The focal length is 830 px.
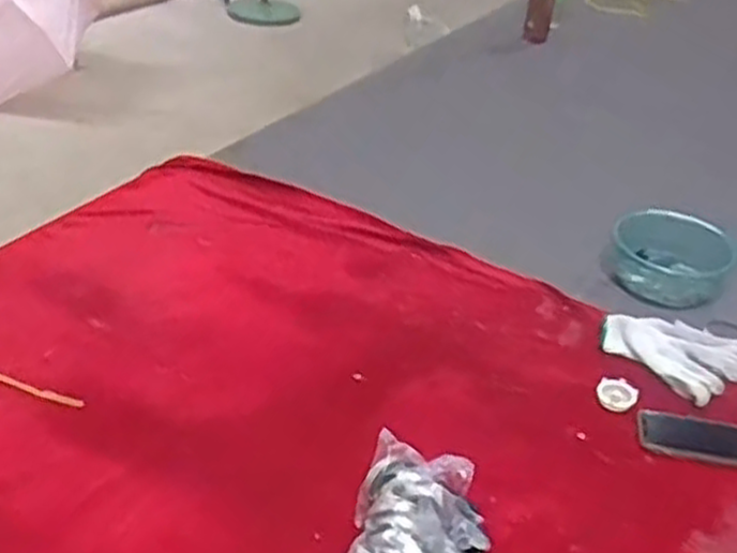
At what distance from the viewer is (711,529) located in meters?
1.014

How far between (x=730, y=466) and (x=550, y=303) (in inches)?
15.97

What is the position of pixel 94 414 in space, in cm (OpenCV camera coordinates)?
(-37.5, 18.9, 115.3)

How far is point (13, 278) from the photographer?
1.465 m

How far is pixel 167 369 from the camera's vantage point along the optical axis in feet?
4.086

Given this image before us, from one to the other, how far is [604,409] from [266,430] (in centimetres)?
48.8

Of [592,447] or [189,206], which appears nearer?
[592,447]

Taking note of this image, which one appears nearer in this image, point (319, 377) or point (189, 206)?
point (319, 377)

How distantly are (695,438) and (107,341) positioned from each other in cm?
87.4

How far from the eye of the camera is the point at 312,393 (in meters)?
1.239

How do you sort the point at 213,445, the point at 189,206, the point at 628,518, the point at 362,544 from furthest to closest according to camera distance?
the point at 189,206, the point at 213,445, the point at 628,518, the point at 362,544

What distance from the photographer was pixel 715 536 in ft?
3.293

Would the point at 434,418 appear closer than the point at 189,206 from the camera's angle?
Yes

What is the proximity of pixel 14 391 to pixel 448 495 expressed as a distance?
640mm

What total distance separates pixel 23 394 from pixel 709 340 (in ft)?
3.371

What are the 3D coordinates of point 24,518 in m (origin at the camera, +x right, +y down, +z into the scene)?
(-0.423, 0.297, 1.037)

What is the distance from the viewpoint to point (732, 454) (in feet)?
3.659

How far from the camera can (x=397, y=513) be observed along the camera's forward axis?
0.923 metres

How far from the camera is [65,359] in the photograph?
124.8 cm

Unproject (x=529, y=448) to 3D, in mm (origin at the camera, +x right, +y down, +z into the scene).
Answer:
(222, 237, 1145)

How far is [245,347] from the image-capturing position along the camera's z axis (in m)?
1.297

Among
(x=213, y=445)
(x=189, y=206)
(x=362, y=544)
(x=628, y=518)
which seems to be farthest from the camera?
(x=189, y=206)

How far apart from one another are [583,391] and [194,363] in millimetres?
587
